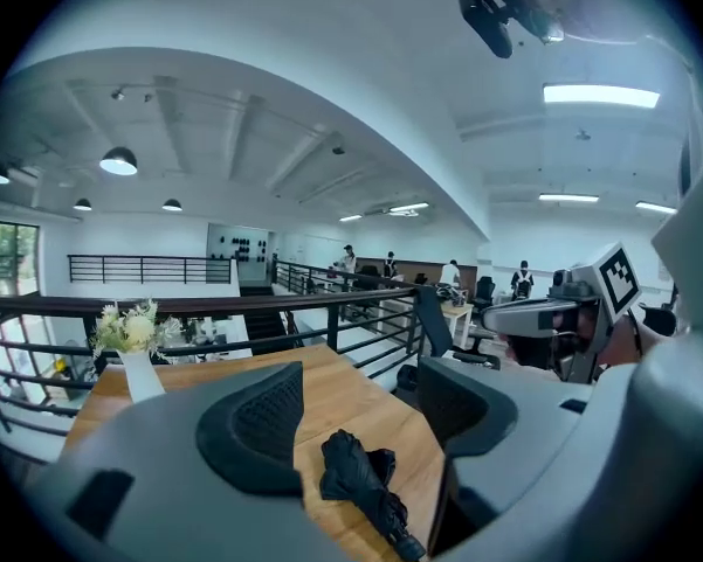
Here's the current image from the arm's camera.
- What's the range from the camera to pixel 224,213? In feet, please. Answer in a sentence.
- The camera depth at pixel 224,213 is 15.8ft.
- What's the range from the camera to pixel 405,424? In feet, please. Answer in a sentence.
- The camera depth at pixel 405,424 is 1.4ft.
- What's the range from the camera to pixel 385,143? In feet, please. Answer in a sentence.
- The camera depth at pixel 385,143 is 3.9ft.
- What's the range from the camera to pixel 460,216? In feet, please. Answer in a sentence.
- The camera depth at pixel 460,216 is 8.7ft.
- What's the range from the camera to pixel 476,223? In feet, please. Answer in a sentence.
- The camera depth at pixel 476,223 is 9.6ft.
